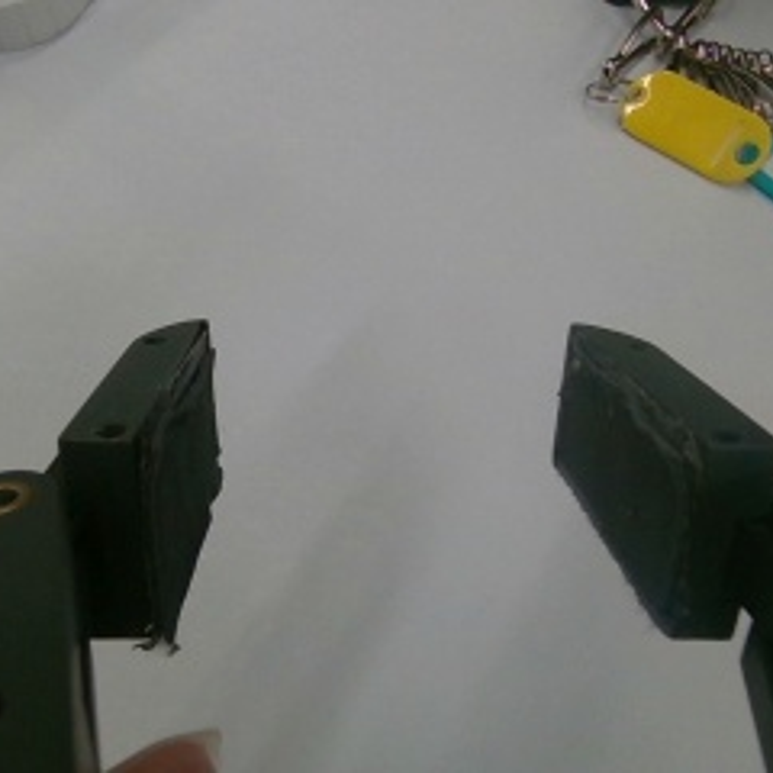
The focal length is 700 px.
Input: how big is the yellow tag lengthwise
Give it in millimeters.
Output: 47
